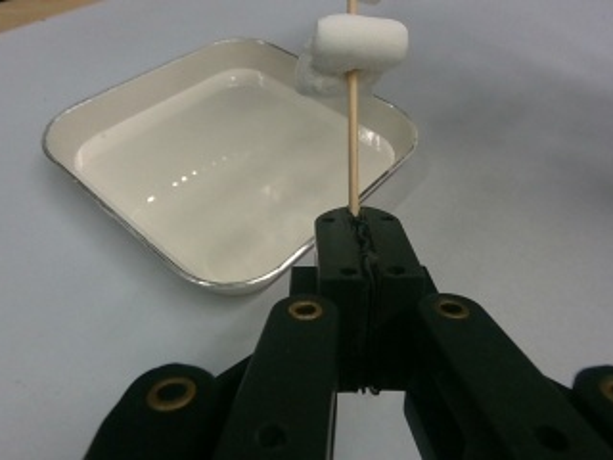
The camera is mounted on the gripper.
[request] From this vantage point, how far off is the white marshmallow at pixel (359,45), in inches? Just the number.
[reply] 4.4
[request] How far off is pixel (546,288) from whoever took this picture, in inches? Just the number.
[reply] 7.3
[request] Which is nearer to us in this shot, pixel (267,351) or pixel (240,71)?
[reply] pixel (267,351)
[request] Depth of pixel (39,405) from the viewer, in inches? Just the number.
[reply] 5.7
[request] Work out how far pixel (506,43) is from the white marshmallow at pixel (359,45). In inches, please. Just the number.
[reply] 11.0
